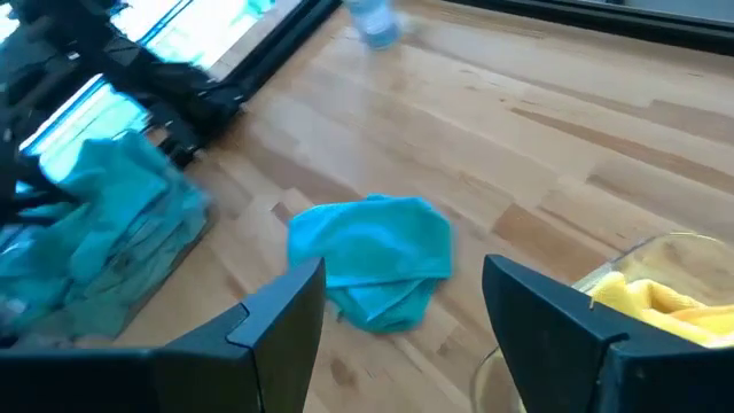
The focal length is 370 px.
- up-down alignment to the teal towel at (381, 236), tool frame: 11 centimetres down.
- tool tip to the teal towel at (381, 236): 27 centimetres.
